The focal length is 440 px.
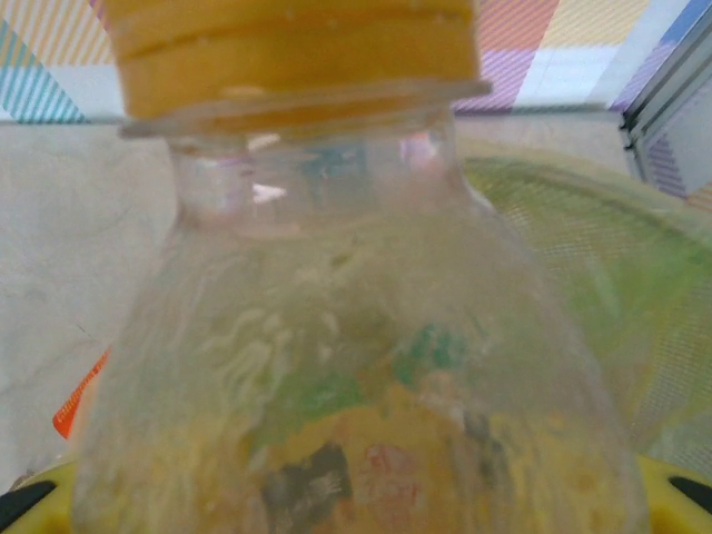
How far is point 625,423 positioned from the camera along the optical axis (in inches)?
9.18

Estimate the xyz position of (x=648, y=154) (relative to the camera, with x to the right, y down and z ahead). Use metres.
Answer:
(0.370, -0.142, 0.538)

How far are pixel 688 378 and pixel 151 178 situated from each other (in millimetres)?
511

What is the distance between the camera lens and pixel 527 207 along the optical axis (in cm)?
17.8

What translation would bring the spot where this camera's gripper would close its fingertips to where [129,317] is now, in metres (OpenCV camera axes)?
(-0.217, 0.013, 0.331)

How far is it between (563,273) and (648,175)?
1.442 feet

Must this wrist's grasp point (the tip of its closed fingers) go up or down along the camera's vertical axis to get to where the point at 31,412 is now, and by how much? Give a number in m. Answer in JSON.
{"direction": "down", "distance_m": 0.100}

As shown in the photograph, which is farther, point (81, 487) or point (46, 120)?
point (46, 120)

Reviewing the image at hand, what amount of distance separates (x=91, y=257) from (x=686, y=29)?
665 millimetres

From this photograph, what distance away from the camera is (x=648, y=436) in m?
0.224

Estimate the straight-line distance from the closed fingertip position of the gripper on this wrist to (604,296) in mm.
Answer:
163

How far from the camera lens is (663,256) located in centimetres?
17.1

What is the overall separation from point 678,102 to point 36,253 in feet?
2.407

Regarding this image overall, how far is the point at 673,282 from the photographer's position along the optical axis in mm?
175

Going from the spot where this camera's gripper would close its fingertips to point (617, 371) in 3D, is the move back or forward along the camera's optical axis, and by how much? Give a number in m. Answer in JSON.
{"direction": "forward", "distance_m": 0.134}

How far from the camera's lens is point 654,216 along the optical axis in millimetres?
164

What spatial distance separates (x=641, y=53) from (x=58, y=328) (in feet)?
2.226

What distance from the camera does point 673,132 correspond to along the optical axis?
0.513m

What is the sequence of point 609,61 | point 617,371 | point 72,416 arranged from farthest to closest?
point 609,61 > point 72,416 > point 617,371

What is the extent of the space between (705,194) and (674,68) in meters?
0.141

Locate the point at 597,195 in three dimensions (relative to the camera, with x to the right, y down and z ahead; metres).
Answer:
(0.095, -0.028, 0.167)

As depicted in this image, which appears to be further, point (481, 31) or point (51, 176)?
point (51, 176)

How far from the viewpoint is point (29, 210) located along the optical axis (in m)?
0.487

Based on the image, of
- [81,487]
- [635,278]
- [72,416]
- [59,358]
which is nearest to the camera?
[81,487]

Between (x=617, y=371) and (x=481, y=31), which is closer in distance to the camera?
(x=617, y=371)

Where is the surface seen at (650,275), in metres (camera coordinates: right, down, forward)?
(0.124, 0.003, 0.180)

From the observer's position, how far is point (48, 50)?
44.2 centimetres
